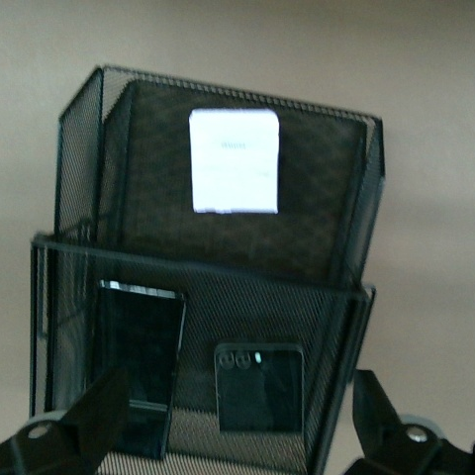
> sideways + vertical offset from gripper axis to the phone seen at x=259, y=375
Right: 0.002 metres, then down: 0.120 metres.
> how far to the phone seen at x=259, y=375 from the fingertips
0.274 metres.
